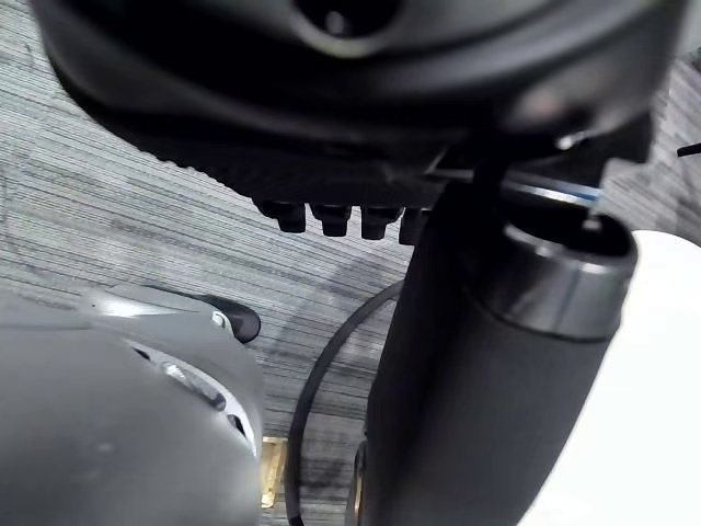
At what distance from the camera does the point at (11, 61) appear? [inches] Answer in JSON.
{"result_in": 18.8}

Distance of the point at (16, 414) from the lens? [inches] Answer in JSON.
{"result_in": 5.4}

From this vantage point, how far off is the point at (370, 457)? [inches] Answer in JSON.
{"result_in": 2.8}

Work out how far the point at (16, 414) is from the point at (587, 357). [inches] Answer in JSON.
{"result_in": 8.1}

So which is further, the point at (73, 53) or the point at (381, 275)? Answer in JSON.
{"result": "point at (381, 275)"}

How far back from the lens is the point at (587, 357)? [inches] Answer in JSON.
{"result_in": 1.8}

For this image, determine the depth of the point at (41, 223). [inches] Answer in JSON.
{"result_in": 19.5}

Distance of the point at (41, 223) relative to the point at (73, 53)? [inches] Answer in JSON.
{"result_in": 25.1}

